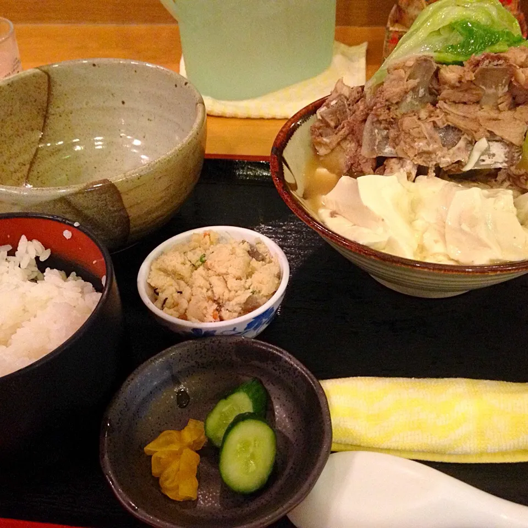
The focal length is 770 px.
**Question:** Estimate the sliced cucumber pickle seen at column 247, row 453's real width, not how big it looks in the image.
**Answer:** Approximately 27 mm

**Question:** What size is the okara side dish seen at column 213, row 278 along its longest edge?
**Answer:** Approximately 77 mm

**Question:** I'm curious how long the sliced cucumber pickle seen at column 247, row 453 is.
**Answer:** Approximately 39 mm

